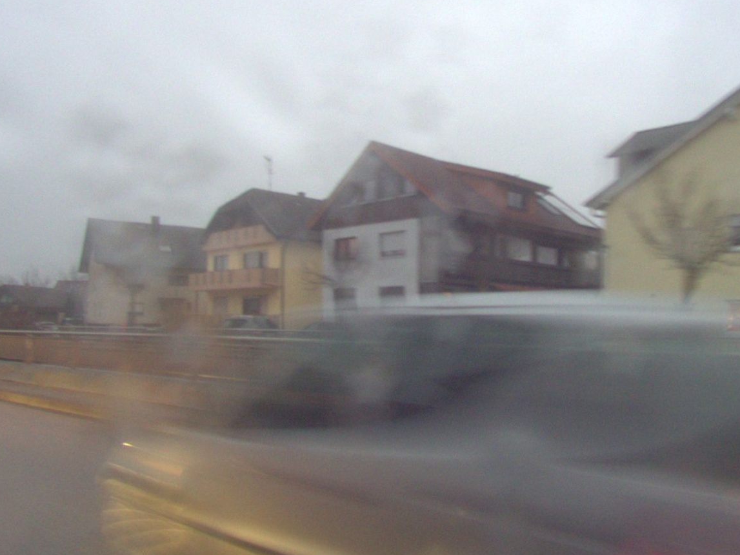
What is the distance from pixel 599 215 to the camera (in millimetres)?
24911

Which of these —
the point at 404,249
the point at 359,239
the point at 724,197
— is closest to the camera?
the point at 724,197

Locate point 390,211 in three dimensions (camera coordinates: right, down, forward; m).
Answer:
(1.03, -3.21, 32.84)

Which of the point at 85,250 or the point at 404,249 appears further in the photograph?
the point at 85,250

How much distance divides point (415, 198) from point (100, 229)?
4071cm

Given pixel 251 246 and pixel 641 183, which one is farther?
pixel 251 246

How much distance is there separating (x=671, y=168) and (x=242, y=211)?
26938 millimetres

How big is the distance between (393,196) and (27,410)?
78.3 ft

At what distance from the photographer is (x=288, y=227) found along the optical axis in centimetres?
4178

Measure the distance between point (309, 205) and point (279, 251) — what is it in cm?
774

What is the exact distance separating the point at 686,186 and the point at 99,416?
20468 mm

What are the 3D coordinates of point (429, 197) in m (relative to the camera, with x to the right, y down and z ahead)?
(2.82, -3.62, 30.24)

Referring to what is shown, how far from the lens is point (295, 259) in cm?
4059

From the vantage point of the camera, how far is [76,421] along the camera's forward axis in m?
10.0

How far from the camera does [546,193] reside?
35235mm

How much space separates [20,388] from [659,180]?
20908 mm

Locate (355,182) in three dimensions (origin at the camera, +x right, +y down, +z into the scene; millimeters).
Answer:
(-768, -4914, 34794)

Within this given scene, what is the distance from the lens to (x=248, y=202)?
43335 millimetres

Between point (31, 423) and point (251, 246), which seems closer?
point (31, 423)

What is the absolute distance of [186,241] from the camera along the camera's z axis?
69.3 meters

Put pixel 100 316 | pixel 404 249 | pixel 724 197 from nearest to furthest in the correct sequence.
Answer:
pixel 724 197
pixel 404 249
pixel 100 316

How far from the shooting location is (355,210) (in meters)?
35.2

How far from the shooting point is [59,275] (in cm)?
3592
